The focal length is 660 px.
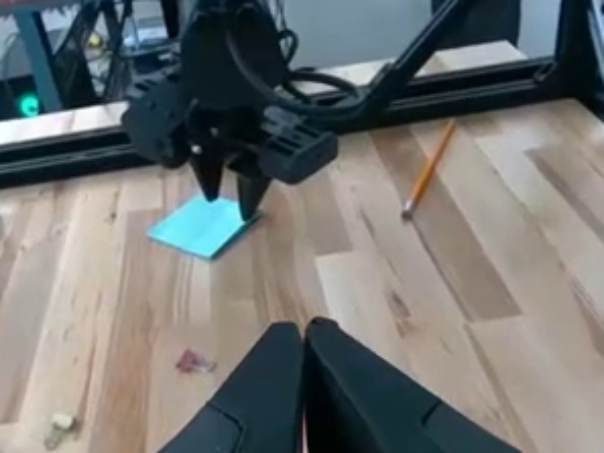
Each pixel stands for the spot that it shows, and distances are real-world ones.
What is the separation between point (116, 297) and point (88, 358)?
6.7 cm

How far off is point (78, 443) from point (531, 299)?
0.326 meters

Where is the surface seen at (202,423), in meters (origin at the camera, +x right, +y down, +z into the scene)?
(-0.011, 0.021, 0.069)

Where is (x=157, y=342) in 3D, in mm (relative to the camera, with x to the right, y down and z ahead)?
(-107, 86, 478)

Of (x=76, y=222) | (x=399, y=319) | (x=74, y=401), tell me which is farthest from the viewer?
(x=76, y=222)

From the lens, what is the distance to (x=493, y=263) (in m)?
0.517

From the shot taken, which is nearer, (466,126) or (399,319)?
(399,319)

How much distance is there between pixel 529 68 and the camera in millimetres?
743

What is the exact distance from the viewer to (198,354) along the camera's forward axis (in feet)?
1.525

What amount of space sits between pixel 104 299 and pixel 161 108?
0.162 m

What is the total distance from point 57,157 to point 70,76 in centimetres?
124.2

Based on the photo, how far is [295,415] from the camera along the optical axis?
7.2 centimetres

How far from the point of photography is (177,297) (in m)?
0.518

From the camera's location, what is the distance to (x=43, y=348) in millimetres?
482

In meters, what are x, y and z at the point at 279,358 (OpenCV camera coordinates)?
(-0.003, 0.018, 0.088)

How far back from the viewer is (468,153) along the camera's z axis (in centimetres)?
65.5

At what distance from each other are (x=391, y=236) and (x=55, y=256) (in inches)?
11.69

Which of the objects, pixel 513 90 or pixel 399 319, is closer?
pixel 399 319

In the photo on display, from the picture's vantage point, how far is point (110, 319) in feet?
1.645

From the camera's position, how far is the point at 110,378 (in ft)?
1.481

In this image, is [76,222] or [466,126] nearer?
[76,222]

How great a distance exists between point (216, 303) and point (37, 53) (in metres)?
1.358

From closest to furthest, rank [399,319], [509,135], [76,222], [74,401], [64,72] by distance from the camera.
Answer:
[74,401], [399,319], [76,222], [509,135], [64,72]
